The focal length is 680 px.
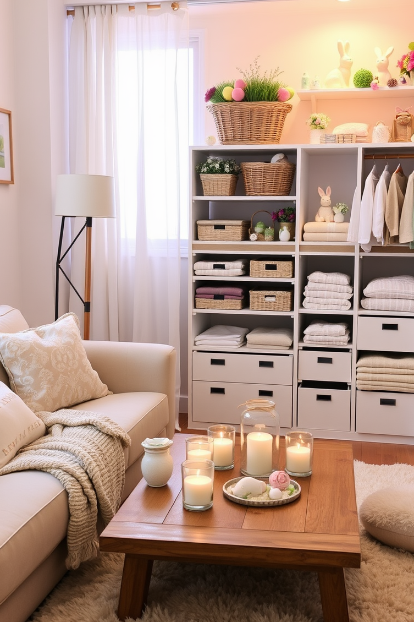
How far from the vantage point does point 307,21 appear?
13.3 feet

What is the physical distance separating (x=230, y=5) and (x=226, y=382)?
2139mm

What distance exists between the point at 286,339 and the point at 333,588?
2.00 m

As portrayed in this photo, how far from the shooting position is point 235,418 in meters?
3.92

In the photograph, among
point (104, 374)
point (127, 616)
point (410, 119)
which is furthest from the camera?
point (410, 119)

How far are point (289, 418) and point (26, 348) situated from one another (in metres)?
1.76

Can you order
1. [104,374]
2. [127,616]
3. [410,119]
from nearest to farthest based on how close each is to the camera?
[127,616] → [104,374] → [410,119]

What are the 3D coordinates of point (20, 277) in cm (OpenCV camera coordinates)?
(-107, -20, 395)

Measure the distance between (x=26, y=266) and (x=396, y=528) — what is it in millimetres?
2494

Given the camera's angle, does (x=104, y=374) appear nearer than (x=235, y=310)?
Yes

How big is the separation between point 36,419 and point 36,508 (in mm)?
518

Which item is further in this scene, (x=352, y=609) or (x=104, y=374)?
(x=104, y=374)

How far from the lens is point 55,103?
12.9 feet

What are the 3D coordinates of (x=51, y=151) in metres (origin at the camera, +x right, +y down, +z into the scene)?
(-0.88, -0.90, 3.87)

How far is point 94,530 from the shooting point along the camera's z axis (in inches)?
90.1

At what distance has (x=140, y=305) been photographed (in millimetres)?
4100

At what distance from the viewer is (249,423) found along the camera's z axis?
229 centimetres

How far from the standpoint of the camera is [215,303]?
13.0 feet

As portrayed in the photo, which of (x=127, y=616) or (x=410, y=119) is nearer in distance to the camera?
(x=127, y=616)

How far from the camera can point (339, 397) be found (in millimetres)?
3805

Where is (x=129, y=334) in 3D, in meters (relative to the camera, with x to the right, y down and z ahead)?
(-0.48, 0.15, 4.22)

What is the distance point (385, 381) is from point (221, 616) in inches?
76.2

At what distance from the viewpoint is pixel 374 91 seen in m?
3.71
